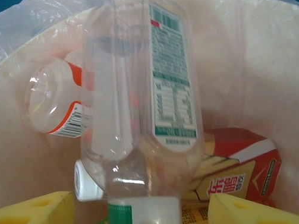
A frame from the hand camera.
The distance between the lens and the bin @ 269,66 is 184 millimeters.
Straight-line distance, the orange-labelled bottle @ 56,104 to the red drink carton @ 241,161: 150 millimeters.
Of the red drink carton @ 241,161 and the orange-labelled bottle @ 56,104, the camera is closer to the orange-labelled bottle.
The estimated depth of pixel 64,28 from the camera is 185 millimeters.
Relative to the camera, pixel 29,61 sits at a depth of 178 millimeters.
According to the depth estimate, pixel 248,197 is 201 millimeters from the camera.
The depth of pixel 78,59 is 202 millimeters.
